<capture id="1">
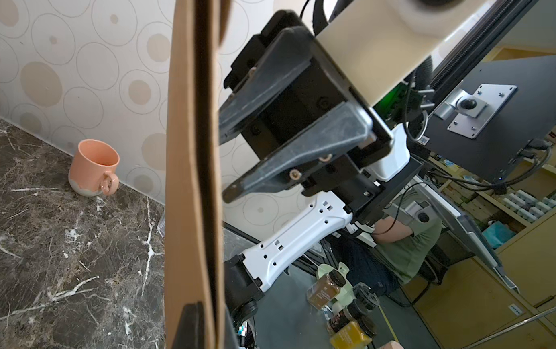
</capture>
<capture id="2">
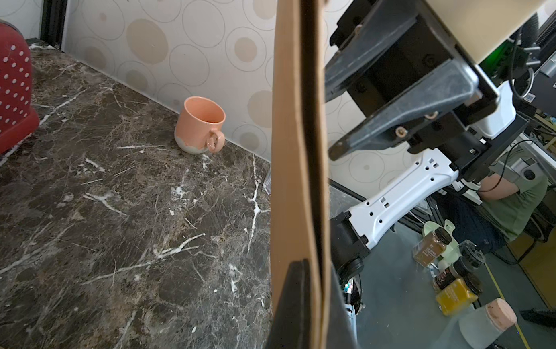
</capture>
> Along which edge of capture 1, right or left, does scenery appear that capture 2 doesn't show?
right
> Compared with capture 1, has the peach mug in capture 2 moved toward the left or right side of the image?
right
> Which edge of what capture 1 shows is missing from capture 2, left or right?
right
